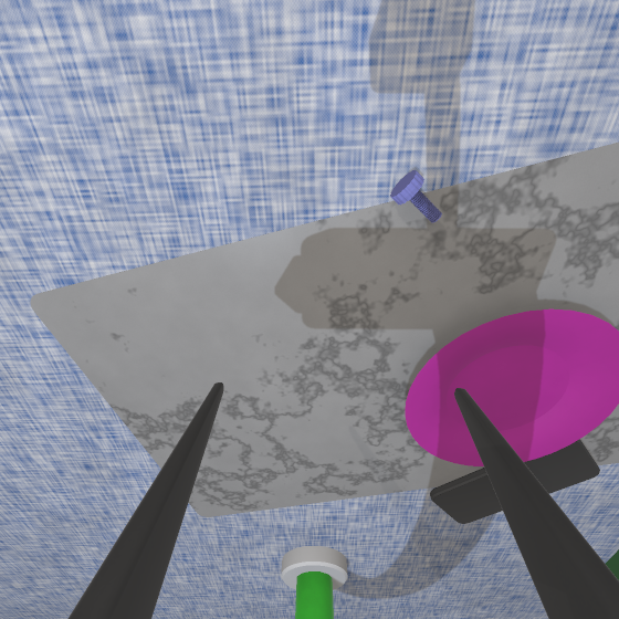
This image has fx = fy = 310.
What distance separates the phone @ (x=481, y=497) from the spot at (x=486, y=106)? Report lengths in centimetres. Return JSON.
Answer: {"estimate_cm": 36.9}
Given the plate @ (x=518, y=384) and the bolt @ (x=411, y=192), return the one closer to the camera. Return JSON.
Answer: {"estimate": "bolt"}
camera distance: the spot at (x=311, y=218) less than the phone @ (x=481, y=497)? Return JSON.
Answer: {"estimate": true}
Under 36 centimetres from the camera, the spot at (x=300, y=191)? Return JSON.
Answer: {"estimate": true}
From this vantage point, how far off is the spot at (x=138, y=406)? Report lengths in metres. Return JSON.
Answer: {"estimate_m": 0.288}
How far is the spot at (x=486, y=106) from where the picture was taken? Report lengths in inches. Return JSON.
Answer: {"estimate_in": 6.7}
